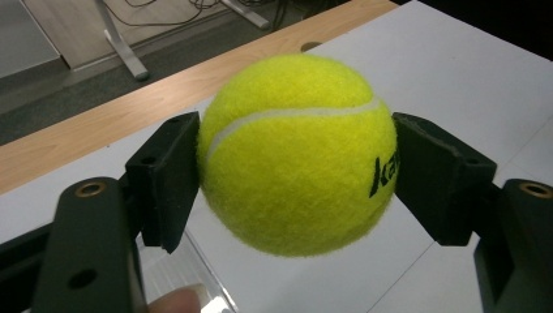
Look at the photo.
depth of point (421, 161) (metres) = 0.087
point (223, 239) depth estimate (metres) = 0.258
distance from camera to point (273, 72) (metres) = 0.069
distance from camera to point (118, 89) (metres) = 1.432
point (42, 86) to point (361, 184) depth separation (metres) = 1.358
